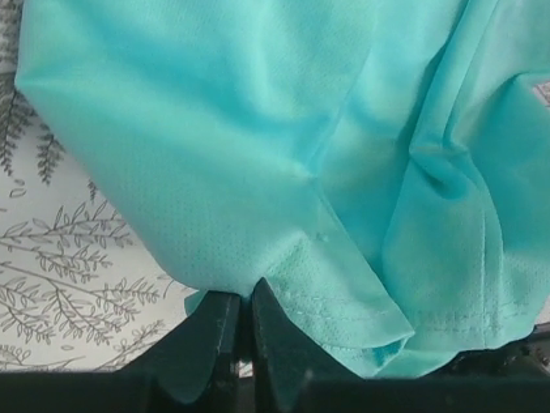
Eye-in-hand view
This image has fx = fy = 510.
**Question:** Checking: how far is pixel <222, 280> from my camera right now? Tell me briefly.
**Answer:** Approximately 0.138 metres.

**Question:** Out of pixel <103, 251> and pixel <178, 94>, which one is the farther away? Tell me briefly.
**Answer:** Farther: pixel <103, 251>

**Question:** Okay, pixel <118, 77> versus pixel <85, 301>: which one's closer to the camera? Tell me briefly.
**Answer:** The nearer one is pixel <118, 77>.

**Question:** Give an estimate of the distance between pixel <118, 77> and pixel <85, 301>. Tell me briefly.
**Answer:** That's roughly 0.104 metres.

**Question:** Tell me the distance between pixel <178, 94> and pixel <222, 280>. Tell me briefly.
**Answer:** It comes to 0.066 metres.

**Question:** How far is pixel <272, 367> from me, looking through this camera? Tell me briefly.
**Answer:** I'd estimate 0.079 metres.

